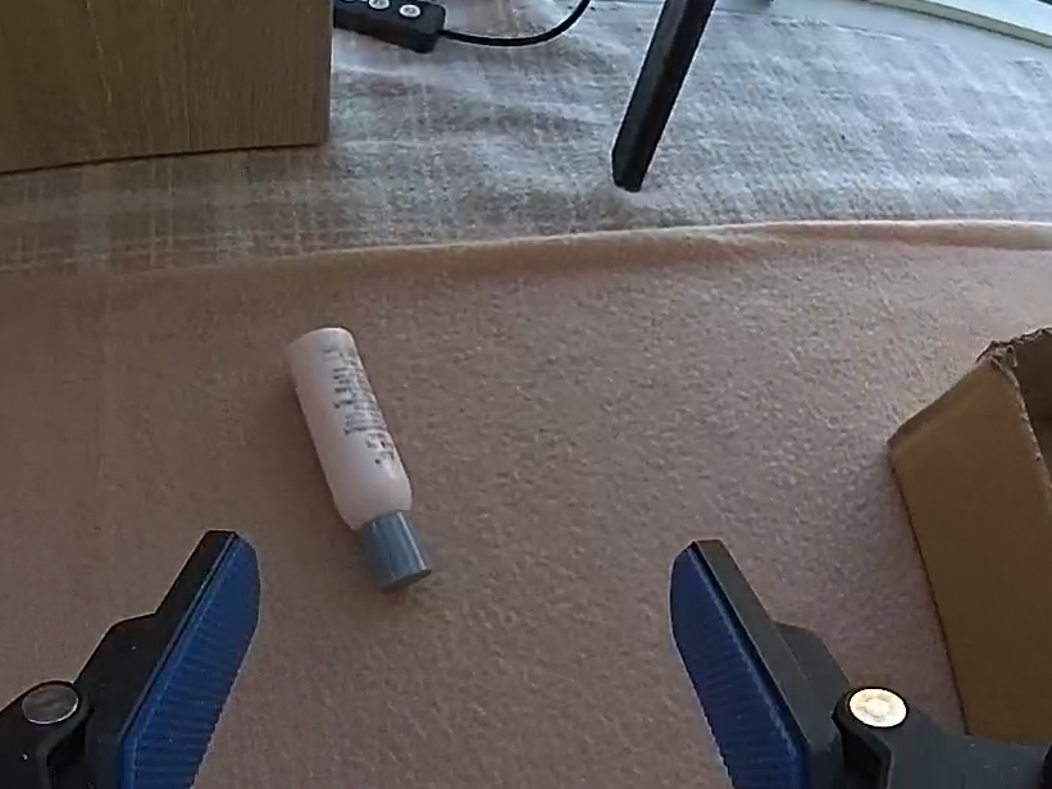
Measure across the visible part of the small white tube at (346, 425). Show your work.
Real span: about 7.2 cm
Opposite edges: (312, 332), (406, 584)
Apparent span = sqrt((406 - 312)^2 + (584 - 332)^2) = 269 px
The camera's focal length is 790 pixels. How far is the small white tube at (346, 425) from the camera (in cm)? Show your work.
Depth = focal length * real span / apparent span = 790 * 7.2 / 269 = 21.1 cm
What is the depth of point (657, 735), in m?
0.189
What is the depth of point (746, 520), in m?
0.225
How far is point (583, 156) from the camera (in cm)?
29.8
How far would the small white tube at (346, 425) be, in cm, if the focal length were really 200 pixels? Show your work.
Depth = focal length * real span / apparent span = 200 * 7.2 / 269 = 5.4 cm
